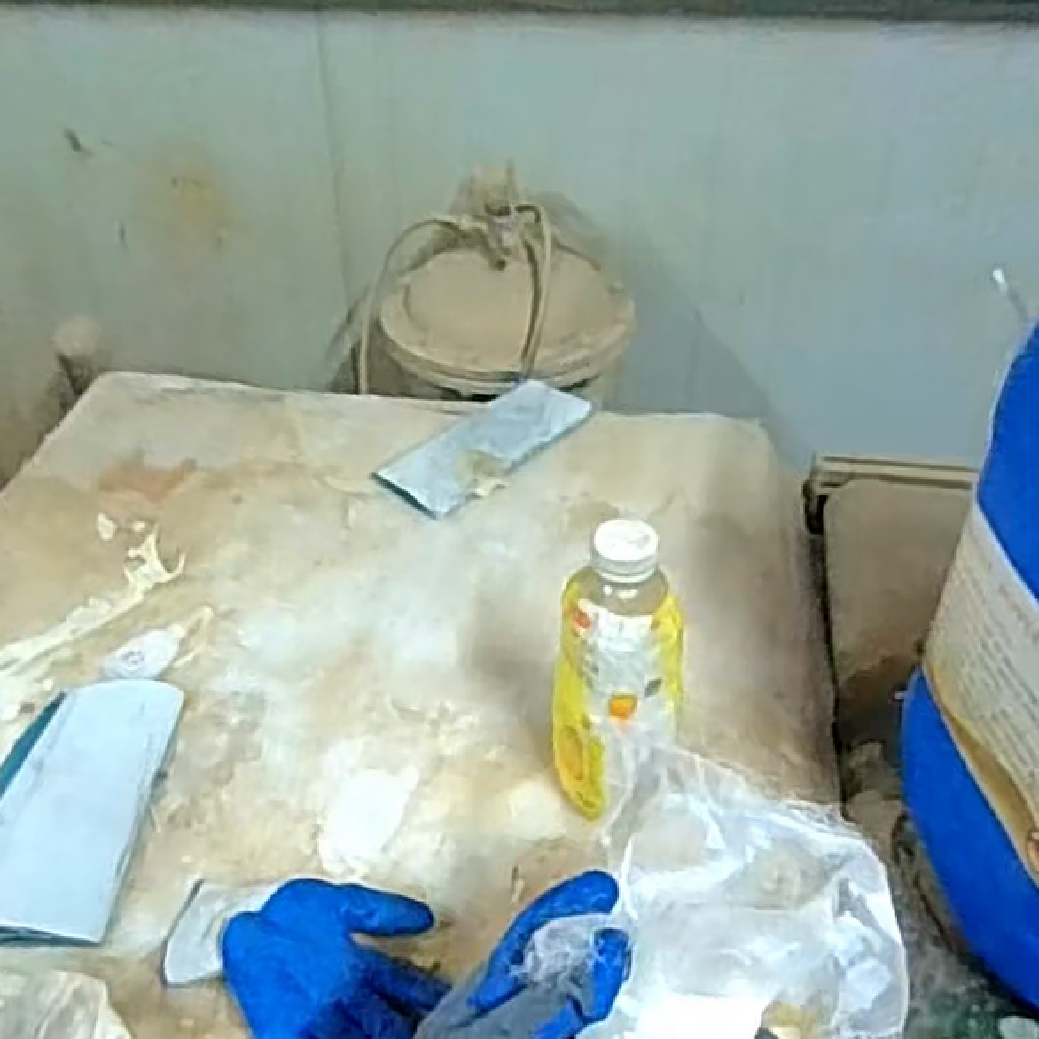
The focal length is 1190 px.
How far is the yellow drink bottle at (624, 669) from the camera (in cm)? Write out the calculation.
Edge pixels: (619, 517), (599, 819)
Actual span ≈ 19.5 cm
Span in pixels = √((619 − 599)² + (819 − 517)²) = 303 px
Depth = focal length × actual span / span in pixels = 1190 × 19.5 / 303 = 76.6 cm
